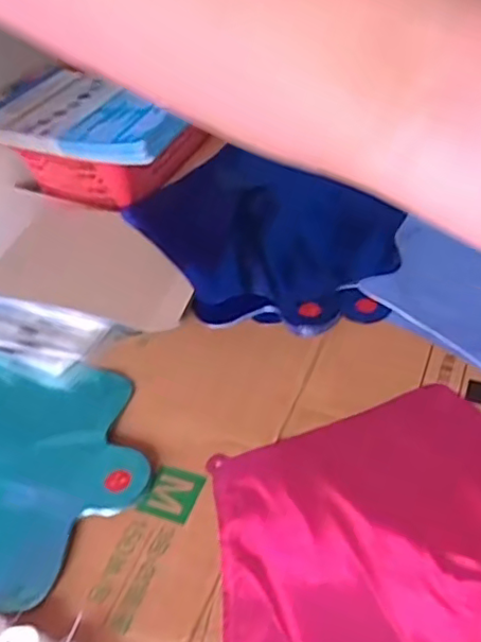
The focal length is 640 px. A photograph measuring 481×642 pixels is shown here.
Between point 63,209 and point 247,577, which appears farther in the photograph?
point 63,209

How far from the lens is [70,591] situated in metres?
0.36

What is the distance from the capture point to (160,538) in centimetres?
37.5

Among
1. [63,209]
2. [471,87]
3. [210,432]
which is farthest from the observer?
[63,209]

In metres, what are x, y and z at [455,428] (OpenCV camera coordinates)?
(0.139, 0.070, 0.399)

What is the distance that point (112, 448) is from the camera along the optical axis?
1.359ft

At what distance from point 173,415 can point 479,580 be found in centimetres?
21.5

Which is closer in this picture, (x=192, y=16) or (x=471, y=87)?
(x=471, y=87)

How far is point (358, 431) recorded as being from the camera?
0.41 m

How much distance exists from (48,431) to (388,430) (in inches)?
8.81

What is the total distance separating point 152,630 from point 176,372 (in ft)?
0.56

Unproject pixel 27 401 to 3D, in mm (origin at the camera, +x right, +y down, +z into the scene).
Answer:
(-146, 57, 459)

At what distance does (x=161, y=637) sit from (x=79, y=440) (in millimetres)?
140

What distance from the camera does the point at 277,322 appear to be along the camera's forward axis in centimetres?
48.1

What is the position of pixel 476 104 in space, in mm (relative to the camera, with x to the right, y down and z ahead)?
(79, -72, 210)

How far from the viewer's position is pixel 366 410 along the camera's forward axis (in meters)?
0.41

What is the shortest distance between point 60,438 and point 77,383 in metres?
0.05

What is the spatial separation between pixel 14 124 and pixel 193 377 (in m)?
0.27

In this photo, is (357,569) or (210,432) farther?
(210,432)

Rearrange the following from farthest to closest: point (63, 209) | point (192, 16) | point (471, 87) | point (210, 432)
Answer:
1. point (63, 209)
2. point (210, 432)
3. point (192, 16)
4. point (471, 87)

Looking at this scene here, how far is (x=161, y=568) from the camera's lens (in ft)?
1.19

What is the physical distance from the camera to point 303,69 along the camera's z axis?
232 millimetres

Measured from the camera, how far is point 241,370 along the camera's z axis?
1.472 feet
